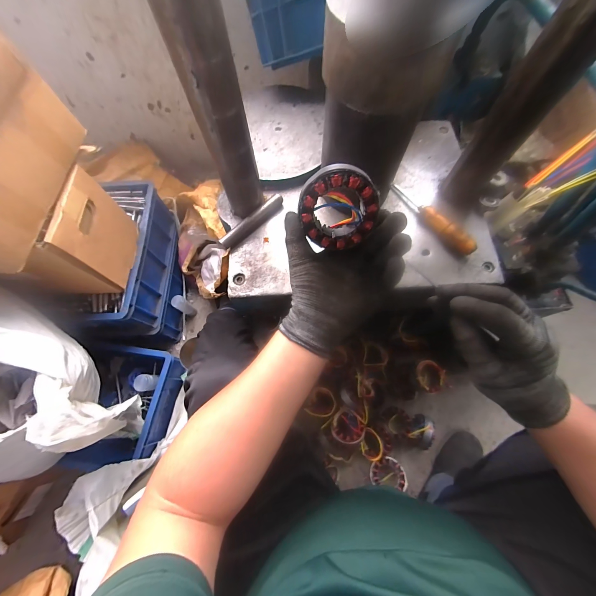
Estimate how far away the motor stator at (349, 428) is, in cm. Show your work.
Edges: (347, 408), (347, 445)
Physical size ≈ 9.5 cm
Size in pixels = 445 - 408 = 37 px
Focal length ≈ 260 px
Distance from the camera = focal length · physical size / size in pixels = 260 · 9.5 / 37 = 66.8 cm
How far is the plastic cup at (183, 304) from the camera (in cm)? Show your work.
Edges: (173, 296), (193, 316)
Physical size ≈ 9.2 cm
Size in pixels = √((193 - 173)² + (316 - 296)²) = 28 px
Distance from the camera = focal length · physical size / size in pixels = 260 · 9.2 / 28 = 85.4 cm
